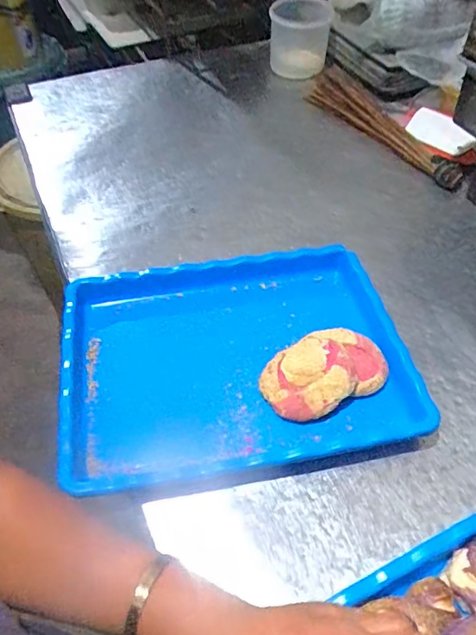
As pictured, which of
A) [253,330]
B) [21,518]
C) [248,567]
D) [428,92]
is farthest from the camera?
[428,92]

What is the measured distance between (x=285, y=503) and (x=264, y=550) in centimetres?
4.7

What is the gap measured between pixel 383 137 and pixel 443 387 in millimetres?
505

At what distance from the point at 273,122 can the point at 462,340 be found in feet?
1.92

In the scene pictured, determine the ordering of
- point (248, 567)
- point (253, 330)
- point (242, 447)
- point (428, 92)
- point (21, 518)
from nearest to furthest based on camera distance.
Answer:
point (21, 518)
point (248, 567)
point (242, 447)
point (253, 330)
point (428, 92)

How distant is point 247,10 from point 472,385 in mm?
1201

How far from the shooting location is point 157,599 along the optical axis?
0.32 m

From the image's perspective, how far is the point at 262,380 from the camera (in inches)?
20.66

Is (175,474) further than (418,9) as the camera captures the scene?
No

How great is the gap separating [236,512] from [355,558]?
115 mm

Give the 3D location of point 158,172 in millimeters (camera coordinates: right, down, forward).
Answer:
(-139, -252, 840)

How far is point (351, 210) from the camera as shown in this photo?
762mm

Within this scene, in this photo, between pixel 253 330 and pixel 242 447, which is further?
pixel 253 330

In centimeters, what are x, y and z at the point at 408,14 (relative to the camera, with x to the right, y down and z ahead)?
(28.4, -50.6, 80.7)

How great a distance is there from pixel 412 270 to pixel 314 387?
262mm

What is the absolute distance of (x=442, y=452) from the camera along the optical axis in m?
0.50

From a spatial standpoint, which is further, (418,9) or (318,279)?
(418,9)

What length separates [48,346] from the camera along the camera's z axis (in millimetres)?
1733

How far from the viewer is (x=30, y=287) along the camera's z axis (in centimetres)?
178.8

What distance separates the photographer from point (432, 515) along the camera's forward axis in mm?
460

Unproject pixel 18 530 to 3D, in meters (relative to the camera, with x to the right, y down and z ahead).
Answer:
(-0.156, 0.151, 0.344)

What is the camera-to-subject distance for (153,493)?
0.45m

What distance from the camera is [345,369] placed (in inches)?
20.33
